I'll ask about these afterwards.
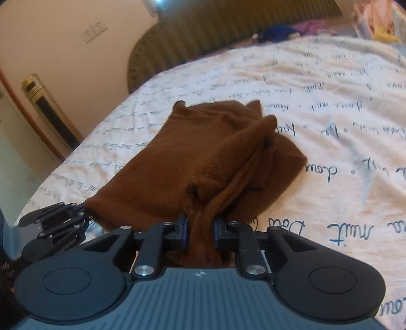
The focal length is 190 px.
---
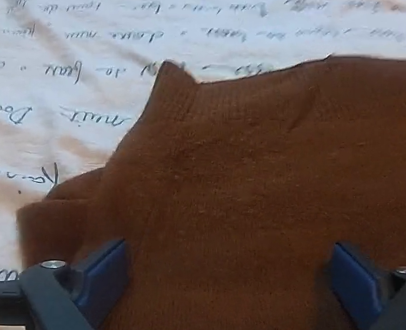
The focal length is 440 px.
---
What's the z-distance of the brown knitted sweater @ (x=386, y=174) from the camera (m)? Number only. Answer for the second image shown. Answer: 0.201
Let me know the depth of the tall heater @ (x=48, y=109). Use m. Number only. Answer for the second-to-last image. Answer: 0.792
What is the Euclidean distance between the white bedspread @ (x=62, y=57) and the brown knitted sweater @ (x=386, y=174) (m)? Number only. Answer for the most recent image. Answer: 0.261
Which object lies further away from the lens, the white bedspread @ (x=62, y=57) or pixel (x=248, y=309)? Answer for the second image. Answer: white bedspread @ (x=62, y=57)
